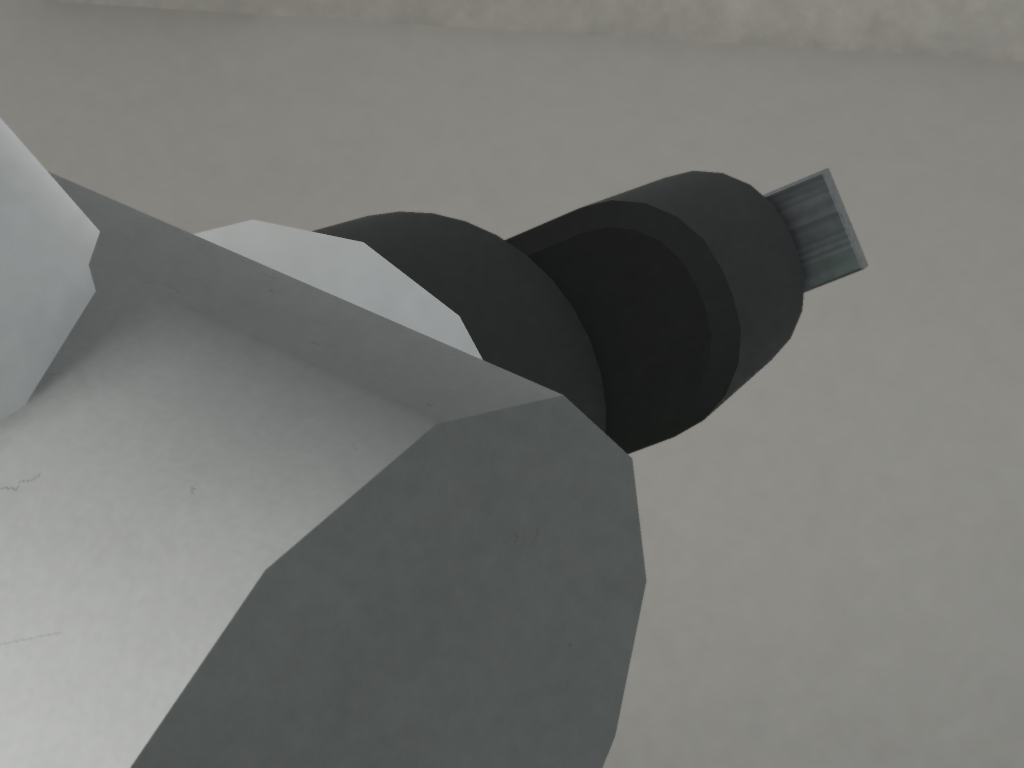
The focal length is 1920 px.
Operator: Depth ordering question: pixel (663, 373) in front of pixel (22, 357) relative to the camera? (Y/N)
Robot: N
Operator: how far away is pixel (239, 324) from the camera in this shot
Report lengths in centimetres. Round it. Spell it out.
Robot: Seventeen centimetres
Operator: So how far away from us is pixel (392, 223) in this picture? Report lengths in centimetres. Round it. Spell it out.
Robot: Thirty centimetres
